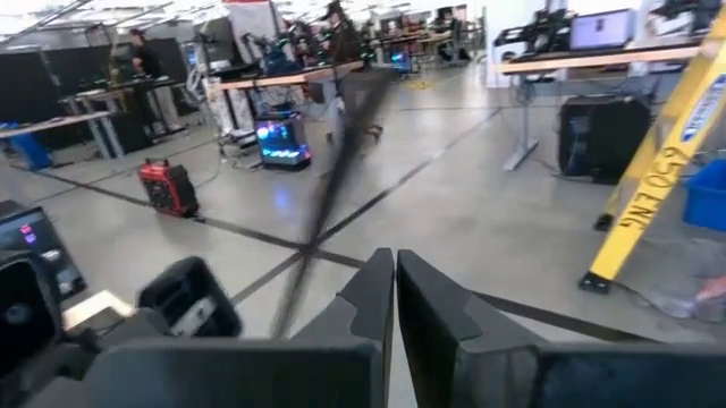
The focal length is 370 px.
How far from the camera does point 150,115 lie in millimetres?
4892

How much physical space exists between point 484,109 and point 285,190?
2.63 m

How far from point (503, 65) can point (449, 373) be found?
2.74 m

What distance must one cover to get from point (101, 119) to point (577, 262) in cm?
522.0

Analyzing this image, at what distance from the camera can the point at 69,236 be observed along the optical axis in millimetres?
2887

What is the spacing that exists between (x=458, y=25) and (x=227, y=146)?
3.52 m

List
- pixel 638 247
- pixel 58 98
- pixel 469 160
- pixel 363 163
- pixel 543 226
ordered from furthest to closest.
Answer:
pixel 58 98, pixel 363 163, pixel 469 160, pixel 543 226, pixel 638 247

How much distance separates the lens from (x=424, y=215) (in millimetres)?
2300

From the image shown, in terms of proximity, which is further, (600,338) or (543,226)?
(543,226)

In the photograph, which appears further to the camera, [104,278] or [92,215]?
[92,215]

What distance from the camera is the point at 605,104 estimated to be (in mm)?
2140

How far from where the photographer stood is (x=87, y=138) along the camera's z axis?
4810 millimetres

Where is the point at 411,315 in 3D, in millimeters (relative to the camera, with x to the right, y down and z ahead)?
(12, 27, 87)

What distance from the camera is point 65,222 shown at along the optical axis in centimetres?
315.7

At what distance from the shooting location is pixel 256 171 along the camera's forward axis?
144.55 inches

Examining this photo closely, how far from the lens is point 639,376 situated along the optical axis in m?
0.04

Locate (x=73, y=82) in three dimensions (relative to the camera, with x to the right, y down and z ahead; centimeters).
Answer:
(-354.4, -146.8, 450.9)

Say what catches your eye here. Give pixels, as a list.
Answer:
- dark utensil (329, 194)
